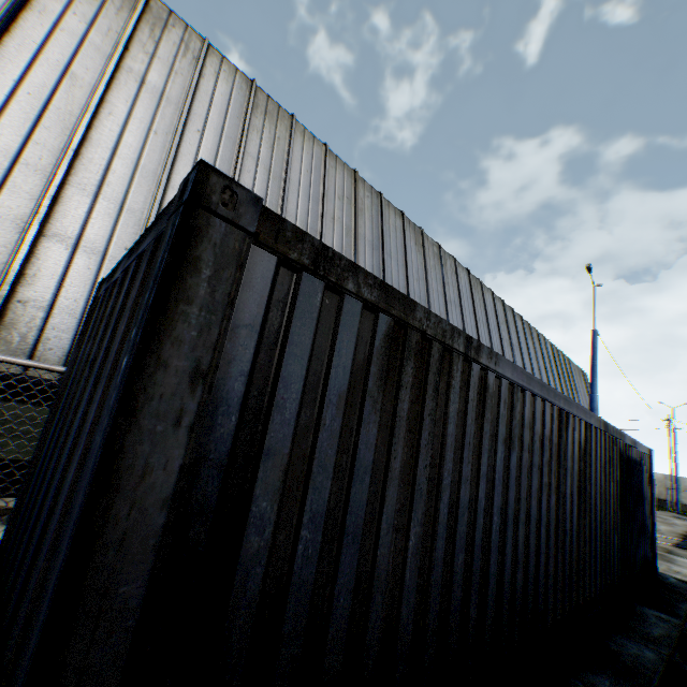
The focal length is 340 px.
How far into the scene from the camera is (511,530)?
319 cm

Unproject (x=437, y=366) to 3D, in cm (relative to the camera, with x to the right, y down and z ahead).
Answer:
(69, 17, 252)

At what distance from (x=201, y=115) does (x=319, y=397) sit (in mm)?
9477

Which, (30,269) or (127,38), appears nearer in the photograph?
(30,269)

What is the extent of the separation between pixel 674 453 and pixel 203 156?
45103 millimetres

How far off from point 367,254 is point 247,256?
10.9m

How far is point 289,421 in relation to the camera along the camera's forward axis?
163 centimetres

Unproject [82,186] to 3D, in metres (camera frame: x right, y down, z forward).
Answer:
(-4.62, -2.78, 6.07)

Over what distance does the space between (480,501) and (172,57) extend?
11172 mm

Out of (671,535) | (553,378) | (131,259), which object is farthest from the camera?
(553,378)

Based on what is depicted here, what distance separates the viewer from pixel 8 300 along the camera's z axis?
4.95 meters

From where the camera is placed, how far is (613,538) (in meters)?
5.88

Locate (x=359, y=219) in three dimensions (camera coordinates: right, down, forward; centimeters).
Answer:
(55, -440, 1219)

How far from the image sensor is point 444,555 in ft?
8.12

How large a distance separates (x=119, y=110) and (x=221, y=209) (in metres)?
8.04

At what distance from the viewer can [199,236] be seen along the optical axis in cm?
134

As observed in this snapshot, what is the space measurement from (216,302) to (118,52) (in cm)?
929

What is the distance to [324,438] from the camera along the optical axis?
5.81 ft

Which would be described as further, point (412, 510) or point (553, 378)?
point (553, 378)

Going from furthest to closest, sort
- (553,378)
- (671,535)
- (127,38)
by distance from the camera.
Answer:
1. (553,378)
2. (671,535)
3. (127,38)

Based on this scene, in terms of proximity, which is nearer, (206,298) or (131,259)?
(206,298)

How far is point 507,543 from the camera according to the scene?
3.12 metres

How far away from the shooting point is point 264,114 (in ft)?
33.2
